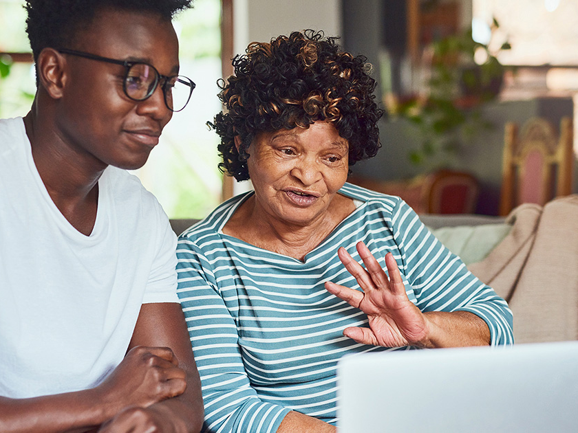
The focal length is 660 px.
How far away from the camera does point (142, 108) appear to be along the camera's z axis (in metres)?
1.03

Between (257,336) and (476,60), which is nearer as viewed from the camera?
(257,336)

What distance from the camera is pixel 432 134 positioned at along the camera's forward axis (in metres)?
5.00

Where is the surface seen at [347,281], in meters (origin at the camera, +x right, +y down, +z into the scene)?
(0.12, 0.14, 1.36)

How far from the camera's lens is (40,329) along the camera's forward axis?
103 cm

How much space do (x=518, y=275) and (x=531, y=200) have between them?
2.17m

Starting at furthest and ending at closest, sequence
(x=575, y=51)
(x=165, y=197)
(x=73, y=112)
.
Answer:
(x=165, y=197) > (x=575, y=51) > (x=73, y=112)

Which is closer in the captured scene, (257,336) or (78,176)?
(78,176)

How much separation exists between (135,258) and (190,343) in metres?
0.20

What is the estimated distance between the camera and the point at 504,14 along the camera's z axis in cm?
469

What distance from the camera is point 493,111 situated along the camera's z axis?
14.8ft

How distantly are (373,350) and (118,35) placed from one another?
30.9 inches

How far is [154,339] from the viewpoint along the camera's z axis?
1.19 metres

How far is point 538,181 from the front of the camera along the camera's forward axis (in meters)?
3.75

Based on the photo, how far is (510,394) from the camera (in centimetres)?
75

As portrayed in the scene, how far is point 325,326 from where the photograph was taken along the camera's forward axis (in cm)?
132

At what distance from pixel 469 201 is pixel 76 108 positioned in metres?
3.75

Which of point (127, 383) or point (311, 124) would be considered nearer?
point (127, 383)

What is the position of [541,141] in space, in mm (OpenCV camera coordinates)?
(1442, -427, 3712)

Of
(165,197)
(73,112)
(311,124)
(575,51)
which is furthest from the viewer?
(165,197)

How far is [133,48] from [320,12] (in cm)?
424

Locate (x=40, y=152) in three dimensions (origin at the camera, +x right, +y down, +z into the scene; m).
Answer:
(-0.40, -0.10, 1.06)

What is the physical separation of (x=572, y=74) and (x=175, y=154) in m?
3.13
